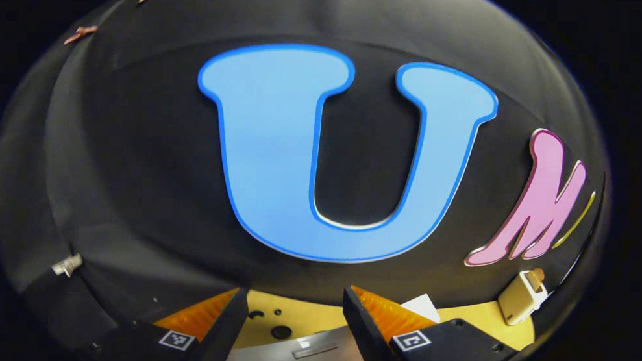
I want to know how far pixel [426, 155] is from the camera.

About 0.228 meters.

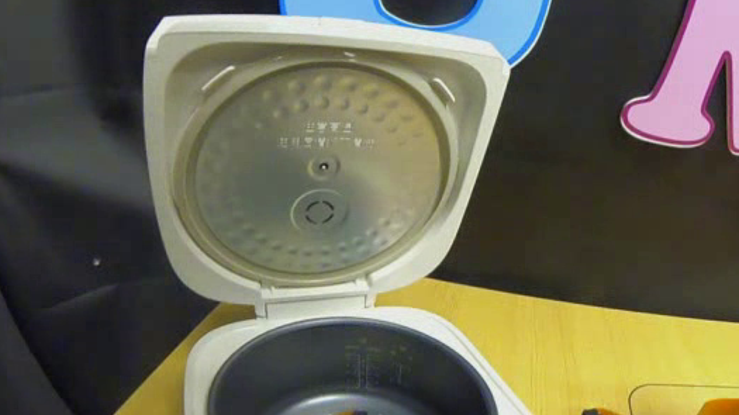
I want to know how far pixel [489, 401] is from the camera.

About 0.289 meters.

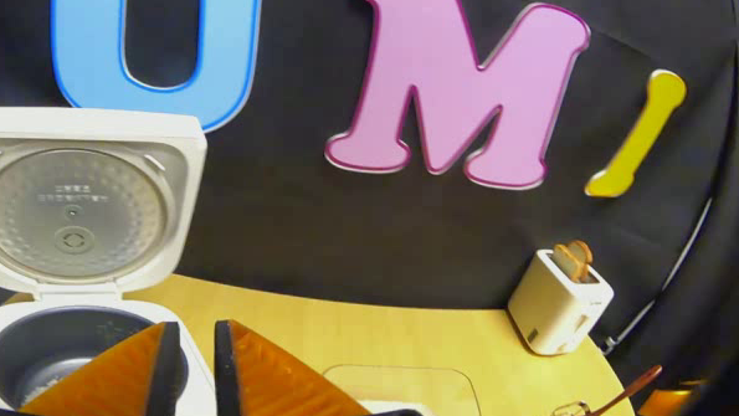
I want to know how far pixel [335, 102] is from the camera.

About 0.500 meters.

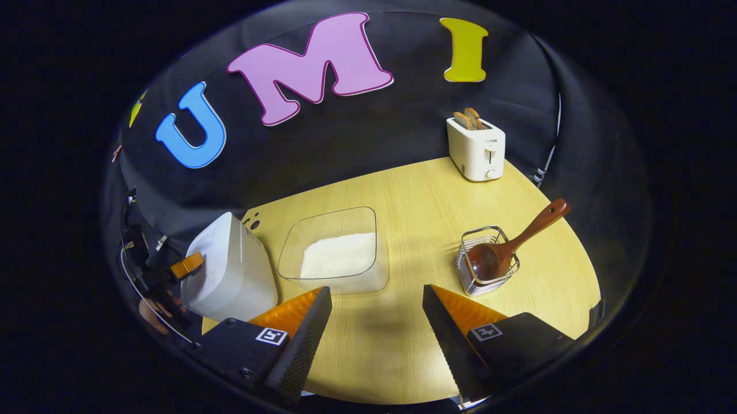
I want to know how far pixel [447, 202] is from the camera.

About 0.462 meters.

